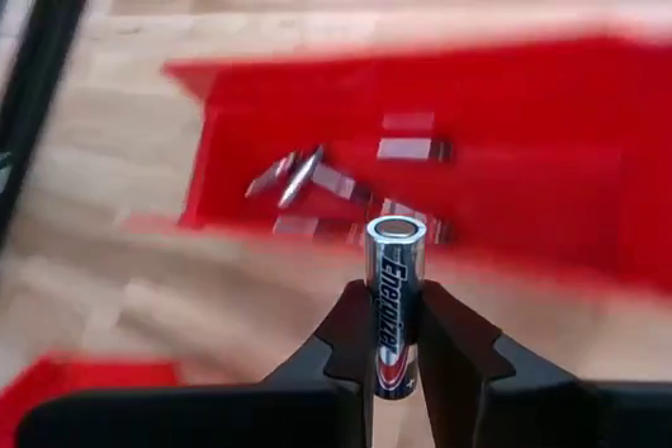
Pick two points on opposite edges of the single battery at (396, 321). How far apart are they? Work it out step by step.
Physical span ≈ 4.5 cm
Endpoints: (396, 216), (396, 399)
Apparent span = 399 − 216 = 183 px
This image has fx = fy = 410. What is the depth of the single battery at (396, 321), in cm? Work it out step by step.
Distance from the camera = focal length × physical span ÷ apparent span = 410 × 4.5 ÷ 183 = 10.1 cm
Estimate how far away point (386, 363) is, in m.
0.099
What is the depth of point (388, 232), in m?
0.096
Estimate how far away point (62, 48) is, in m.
0.485
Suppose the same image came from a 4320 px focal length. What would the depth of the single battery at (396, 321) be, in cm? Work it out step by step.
Distance from the camera = focal length × physical span ÷ apparent span = 4320 × 4.5 ÷ 183 = 106.2 cm
